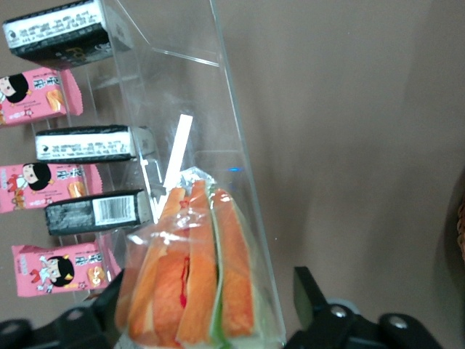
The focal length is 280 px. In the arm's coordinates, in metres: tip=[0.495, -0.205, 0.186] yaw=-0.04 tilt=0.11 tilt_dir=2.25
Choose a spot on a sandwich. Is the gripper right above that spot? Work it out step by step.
Sandwich: pixel (192, 279)
Going straight down, the gripper lands at: (218, 271)
Error right in the picture ~ -0.005 m
Error up in the picture ~ 0.013 m (measured in the arm's xy plane; from this camera angle, the point appears below the landing spot)
Picture right, in the arm's axes = (cos(yaw), sin(yaw)) = (cos(-0.04), sin(-0.04)) = (0.999, -0.040)
Picture up, in the arm's axes = (-sin(yaw), cos(yaw)) = (0.040, 0.999)
Move = error right * picture right + error up * picture up = -0.005 * (0.999, -0.040) + 0.013 * (0.040, 0.999) = (-0.004, 0.013) m
New position = tip + move = (0.495, -0.205) + (-0.004, 0.013) = (0.491, -0.192) m
Length of the move = sqrt((-0.004)**2 + 0.013**2) = 0.014 m
Lined up (within 0.02 m)? 0.014 < 0.02, so yes
